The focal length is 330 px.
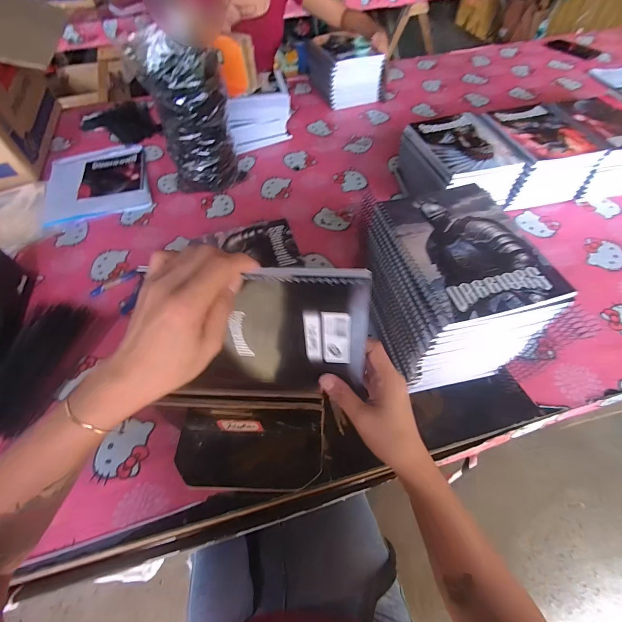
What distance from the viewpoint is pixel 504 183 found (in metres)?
0.669

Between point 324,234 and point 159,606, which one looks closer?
point 324,234

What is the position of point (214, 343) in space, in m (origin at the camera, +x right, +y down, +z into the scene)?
(-0.077, 0.026, 0.267)

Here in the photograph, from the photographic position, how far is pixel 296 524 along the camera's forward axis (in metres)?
0.600

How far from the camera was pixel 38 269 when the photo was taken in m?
0.675

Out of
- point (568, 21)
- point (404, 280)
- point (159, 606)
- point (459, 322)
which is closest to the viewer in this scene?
point (459, 322)

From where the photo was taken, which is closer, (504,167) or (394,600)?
(394,600)

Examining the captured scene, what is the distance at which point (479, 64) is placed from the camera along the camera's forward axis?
1.202m

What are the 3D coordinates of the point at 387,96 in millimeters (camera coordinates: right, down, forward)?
(244, -682, 1065)

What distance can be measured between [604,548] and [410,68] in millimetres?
1826

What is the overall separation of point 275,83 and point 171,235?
50.8 cm

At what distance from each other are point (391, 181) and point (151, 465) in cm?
75.4

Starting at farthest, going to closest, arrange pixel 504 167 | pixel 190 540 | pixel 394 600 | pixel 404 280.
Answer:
pixel 504 167, pixel 394 600, pixel 190 540, pixel 404 280

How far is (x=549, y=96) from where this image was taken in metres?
1.061

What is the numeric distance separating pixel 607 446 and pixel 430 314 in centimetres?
141.1

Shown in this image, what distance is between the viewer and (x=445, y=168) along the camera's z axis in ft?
2.076

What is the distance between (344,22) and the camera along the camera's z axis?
115.9cm

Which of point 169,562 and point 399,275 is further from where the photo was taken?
point 169,562

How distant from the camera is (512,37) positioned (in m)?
1.928

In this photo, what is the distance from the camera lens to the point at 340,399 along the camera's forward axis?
341 millimetres

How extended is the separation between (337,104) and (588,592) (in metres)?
1.769

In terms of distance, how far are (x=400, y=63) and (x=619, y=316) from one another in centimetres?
113.8

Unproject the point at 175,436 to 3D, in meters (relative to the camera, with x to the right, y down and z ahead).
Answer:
(-0.190, 0.176, 0.471)
